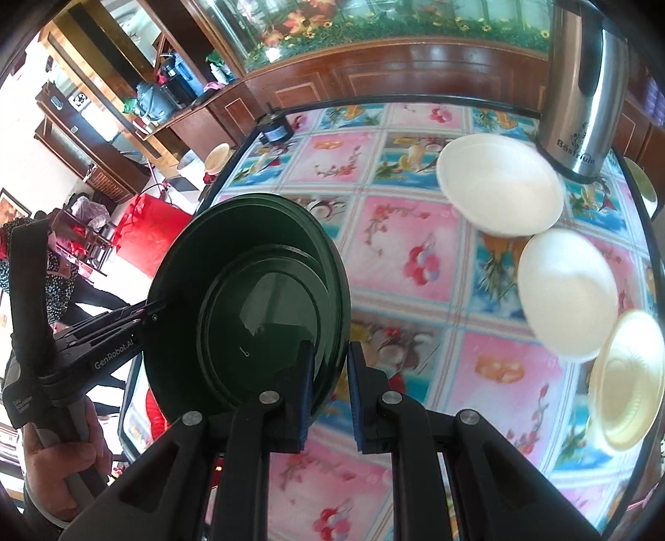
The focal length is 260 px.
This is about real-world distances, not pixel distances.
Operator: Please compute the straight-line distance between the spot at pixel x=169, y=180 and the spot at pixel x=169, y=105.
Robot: 104.2 cm
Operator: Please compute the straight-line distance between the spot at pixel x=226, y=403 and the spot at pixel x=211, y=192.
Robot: 42.0 cm
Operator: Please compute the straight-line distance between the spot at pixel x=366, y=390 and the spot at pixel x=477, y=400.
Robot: 17.6 cm
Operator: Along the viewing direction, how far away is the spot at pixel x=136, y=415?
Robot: 30.3 cm
